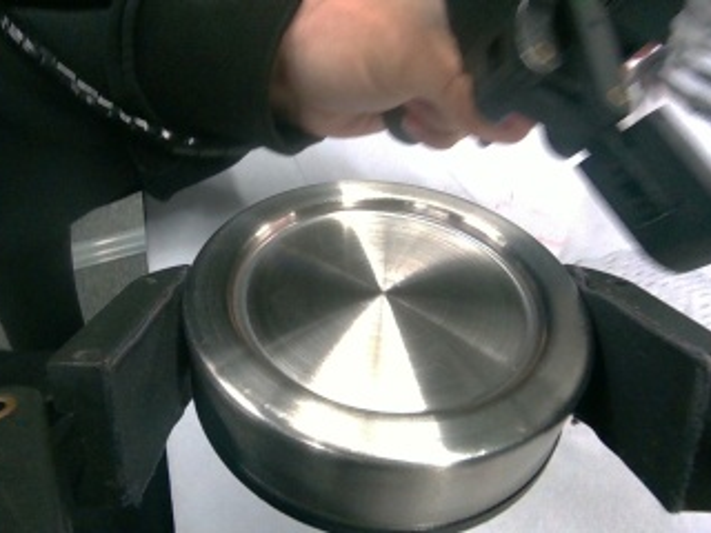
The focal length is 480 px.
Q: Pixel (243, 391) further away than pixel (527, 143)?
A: no
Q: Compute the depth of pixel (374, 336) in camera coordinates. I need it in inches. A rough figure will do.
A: 3in
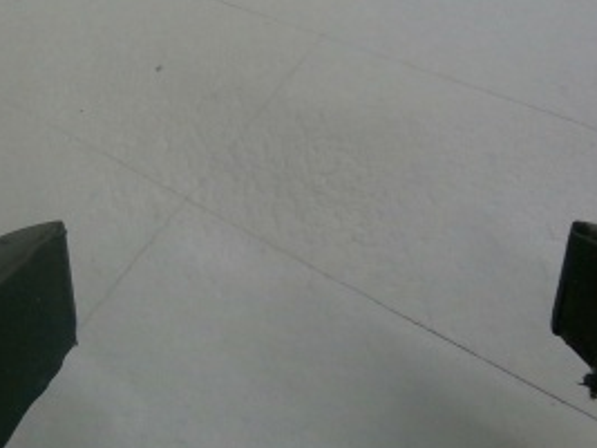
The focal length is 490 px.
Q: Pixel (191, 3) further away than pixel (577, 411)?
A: yes
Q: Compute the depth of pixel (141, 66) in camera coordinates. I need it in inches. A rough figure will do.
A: 8in
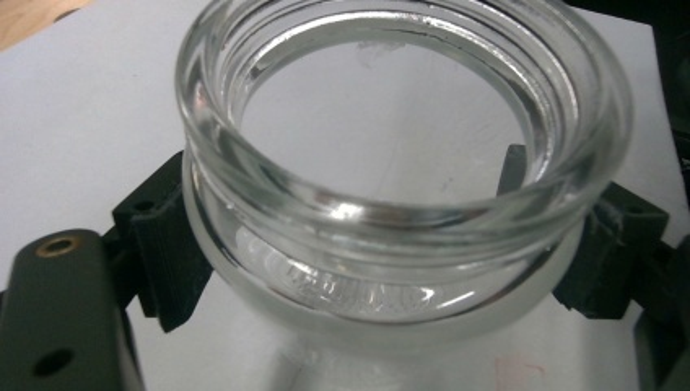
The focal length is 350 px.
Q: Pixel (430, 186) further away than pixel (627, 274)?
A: yes
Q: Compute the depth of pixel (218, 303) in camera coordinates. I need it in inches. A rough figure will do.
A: 7in
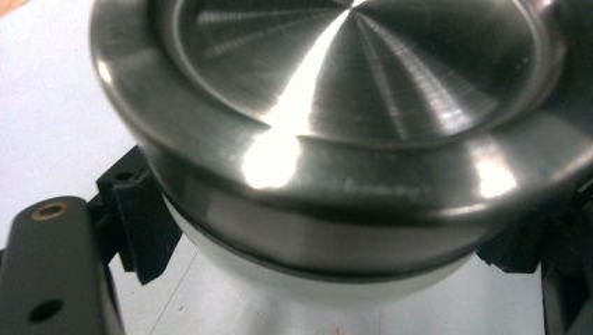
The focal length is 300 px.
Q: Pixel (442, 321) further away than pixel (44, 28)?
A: no
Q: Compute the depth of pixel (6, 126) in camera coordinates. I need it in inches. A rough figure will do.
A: 9in
